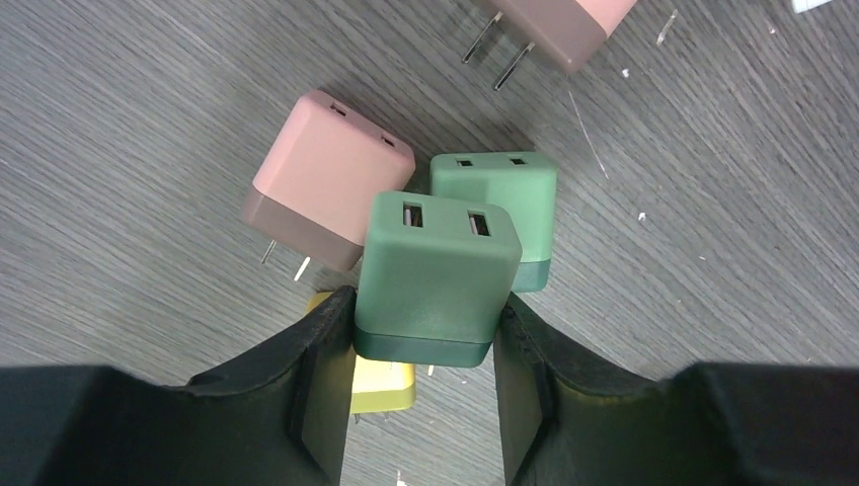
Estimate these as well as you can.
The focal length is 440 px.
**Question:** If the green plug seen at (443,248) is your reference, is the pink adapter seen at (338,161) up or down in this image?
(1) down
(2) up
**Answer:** 2

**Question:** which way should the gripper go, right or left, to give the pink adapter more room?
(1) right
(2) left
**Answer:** 1

